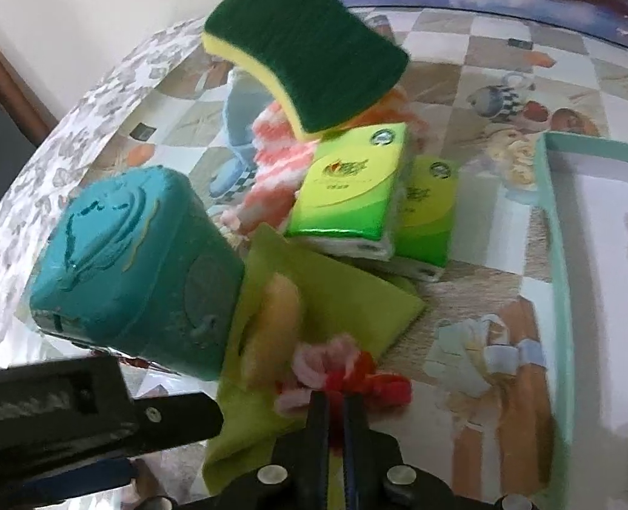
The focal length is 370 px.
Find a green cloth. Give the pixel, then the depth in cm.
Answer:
(324, 295), 16.7 cm

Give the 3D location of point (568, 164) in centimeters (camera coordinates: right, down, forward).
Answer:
(14.9, -5.9, 17.9)

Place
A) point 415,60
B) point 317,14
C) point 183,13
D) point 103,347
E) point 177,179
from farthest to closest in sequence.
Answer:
1. point 183,13
2. point 415,60
3. point 317,14
4. point 177,179
5. point 103,347

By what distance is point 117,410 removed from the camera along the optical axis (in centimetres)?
7.5

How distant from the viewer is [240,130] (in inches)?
8.94

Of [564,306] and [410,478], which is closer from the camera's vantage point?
[410,478]

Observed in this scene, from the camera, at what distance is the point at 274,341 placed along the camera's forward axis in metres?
0.150

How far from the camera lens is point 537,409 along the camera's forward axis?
13.0 centimetres

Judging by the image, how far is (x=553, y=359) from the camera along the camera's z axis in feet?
0.456

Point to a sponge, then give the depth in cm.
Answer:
[312,52], 16.5 cm

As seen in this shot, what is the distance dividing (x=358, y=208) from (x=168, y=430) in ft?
0.355

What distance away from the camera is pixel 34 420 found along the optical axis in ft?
0.194

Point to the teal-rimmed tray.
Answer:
[554,264]

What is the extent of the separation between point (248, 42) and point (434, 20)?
276 millimetres

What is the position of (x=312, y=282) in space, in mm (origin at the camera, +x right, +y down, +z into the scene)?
(-1, 12, 168)

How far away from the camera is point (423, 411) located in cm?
14.6

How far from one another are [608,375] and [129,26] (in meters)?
0.950

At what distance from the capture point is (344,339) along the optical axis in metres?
0.145

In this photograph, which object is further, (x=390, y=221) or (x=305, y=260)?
(x=305, y=260)
